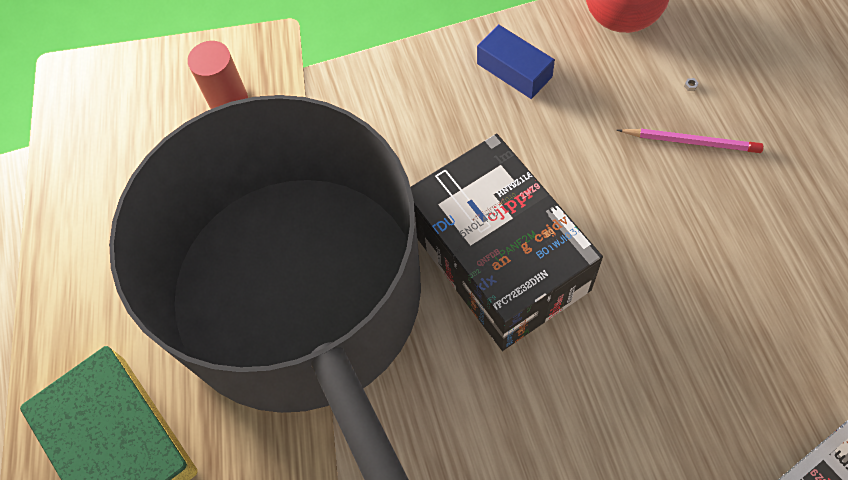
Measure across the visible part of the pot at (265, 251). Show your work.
Actual size ≈ 22.0 cm
Opposite edges: (255, 408), (276, 95)
Apparent size = √((276 - 255)² + (408 - 95)²) = 314 px
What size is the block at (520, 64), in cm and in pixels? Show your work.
Actual size ≈ 6.6 cm
Opposite edges: (482, 40), (547, 82)
Apparent size = √((547 - 482)² + (82 - 40)²) = 77 px
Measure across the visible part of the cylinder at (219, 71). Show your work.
Actual size ≈ 3.2 cm
Opposite edges: (197, 81), (234, 66)
Apparent size = √((234 - 197)² + (81 - 66)²) = 40 px
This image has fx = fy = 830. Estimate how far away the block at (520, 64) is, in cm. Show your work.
Distance = focal length × actual size / apparent size = 830 × 6.6 / 77 = 71.1 cm
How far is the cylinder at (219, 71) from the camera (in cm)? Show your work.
Distance = focal length × actual size / apparent size = 830 × 3.2 / 40 = 66.4 cm
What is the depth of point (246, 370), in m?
0.498
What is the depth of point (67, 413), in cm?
58.0
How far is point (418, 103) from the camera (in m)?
0.713
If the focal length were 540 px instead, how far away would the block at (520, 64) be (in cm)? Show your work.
Distance = focal length × actual size / apparent size = 540 × 6.6 / 77 = 46.3 cm
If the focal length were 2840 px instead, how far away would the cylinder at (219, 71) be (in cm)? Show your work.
Distance = focal length × actual size / apparent size = 2840 × 3.2 / 40 = 227.2 cm
